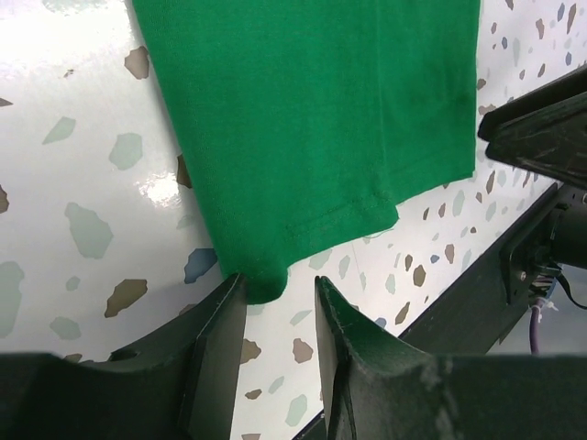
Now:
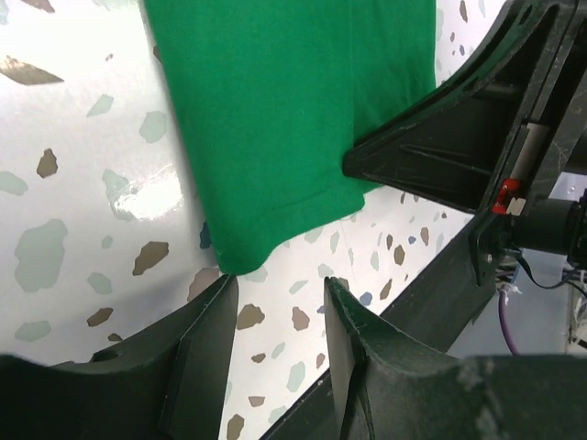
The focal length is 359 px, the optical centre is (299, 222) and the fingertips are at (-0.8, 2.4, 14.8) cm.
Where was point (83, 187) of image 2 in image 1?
[42, 224]
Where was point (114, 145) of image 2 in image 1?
[78, 174]
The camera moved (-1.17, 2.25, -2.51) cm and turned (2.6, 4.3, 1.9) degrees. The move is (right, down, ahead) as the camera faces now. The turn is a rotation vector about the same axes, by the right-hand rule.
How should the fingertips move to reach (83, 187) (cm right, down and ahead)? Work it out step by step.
In image 1: (42, 224)
Lens distortion: small
With the camera's turn undone = (42, 224) rotated by (-2.6, -4.3, -1.9) degrees = (-1, 250)
Parallax in x = -1 − 83 = -84 px
Pixels from centre = -1 − 299 = -300 px
Depth = (focal length × move right − pixels from centre × move ahead) ÷ parallax = (359 × (-1.17) − (-300) × (-2.51)) ÷ (-84) = (-420.03 − 753) ÷ (-84) = -1173.03 ÷ (-84) = 14.0 cm
Right of the camera = (x − centre x) × depth ÷ focal length = (83 − 299) × 14.0 ÷ 359 = -8.4 cm
Down from the camera = (y − centre y) × depth ÷ focal length = (187 − 222) × 14.0 ÷ 359 = -1.4 cm
From the fingertips = (right, down, depth) − fingertips = (-8.4, -1.4, 14.0) − (-0.8, 2.4, 14.8) = (-7.6, -3.8, -0.8) cm
If I closed now, would that point be between the fingertips? no
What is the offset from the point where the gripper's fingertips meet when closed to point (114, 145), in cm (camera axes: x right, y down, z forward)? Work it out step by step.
In image 1: (78, 174)
Lens distortion: small
With the camera's turn undone = (78, 174) rotated by (-2.6, -4.3, -1.9) degrees = (39, 197)
Parallax in x = 39 − 114 = -75 px
Pixels from centre = 39 − 299 = -260 px
Depth = (focal length × move right − pixels from centre × move ahead) ÷ parallax = (359 × (-1.17) − (-260) × (-2.51)) ÷ (-75) = (-420.03 − 652.6) ÷ (-75) = -1072.63 ÷ (-75) = 14.3 cm
Right of the camera = (x − centre x) × depth ÷ focal length = (114 − 299) × 14.3 ÷ 359 = -7.4 cm
Down from the camera = (y − centre y) × depth ÷ focal length = (145 − 222) × 14.3 ÷ 359 = -3.1 cm
From the fingertips = (right, down, depth) − fingertips = (-7.4, -3.1, 14.3) − (-0.8, 2.4, 14.8) = (-6.6, -5.5, -0.5) cm
If I closed now, would that point be between the fingertips? no
